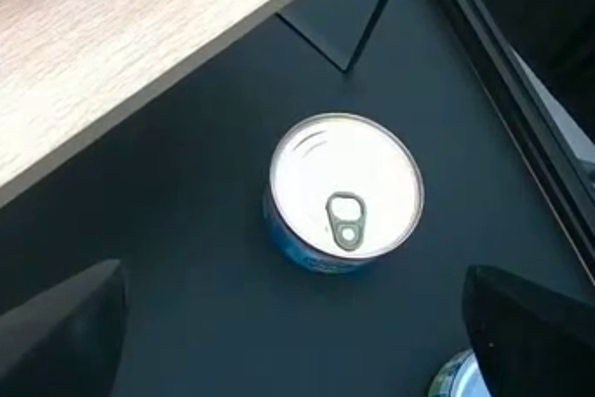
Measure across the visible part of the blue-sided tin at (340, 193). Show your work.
True span ~ 8.4 cm
Endpoints: (304, 120), (373, 259)
Span in the image = sqrt((373 - 304)**2 + (259 - 120)**2) = 155 px
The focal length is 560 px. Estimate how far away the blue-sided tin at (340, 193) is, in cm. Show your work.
Distance = focal length * true span / span in the image = 560 * 8.4 / 155 = 30.3 cm
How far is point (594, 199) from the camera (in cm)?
35.7
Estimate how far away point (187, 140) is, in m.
0.350
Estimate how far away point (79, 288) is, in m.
0.090
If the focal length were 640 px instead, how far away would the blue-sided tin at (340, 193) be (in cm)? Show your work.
Distance = focal length * true span / span in the image = 640 * 8.4 / 155 = 34.7 cm
